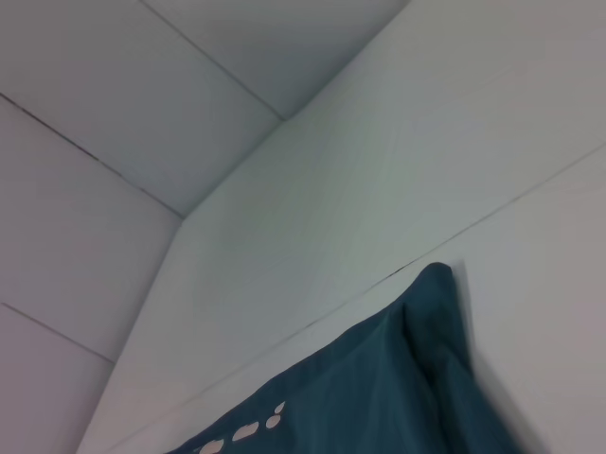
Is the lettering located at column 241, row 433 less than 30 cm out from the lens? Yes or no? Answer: no
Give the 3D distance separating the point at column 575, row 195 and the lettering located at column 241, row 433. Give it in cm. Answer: Approximately 32.3 cm.
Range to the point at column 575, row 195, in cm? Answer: I'd estimate 36.0 cm.
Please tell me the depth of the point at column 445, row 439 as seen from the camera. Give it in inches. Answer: Estimated at 12.1 in.
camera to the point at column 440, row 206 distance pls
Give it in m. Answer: Around 0.475 m.
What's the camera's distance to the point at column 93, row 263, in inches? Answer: It's about 42.0 in away.
